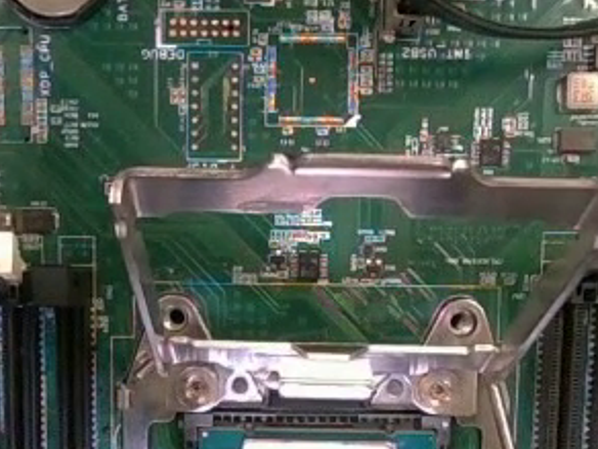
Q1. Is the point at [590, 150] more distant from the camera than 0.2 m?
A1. no

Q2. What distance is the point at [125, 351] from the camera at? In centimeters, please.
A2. 15.7

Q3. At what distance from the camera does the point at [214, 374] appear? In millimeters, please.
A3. 150

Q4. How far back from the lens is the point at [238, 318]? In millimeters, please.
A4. 158

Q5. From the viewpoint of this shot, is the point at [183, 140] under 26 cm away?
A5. yes

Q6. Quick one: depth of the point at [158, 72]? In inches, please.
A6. 6.2

